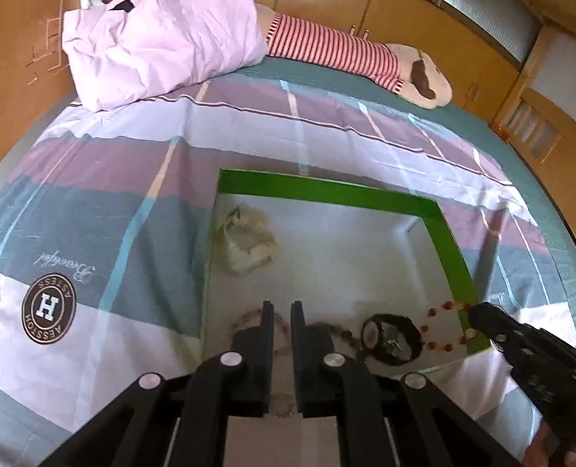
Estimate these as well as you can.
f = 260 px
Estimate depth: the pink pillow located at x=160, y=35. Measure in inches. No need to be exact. 15 inches.
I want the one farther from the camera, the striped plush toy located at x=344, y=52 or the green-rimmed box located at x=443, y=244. The striped plush toy.
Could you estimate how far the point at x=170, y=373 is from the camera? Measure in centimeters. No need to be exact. 19 centimeters.
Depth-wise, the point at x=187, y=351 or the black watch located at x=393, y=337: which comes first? The point at x=187, y=351.
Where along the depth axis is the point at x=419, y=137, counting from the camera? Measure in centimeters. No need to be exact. 62 centimeters.
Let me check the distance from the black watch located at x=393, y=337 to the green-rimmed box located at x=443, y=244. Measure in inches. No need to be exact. 6 inches.
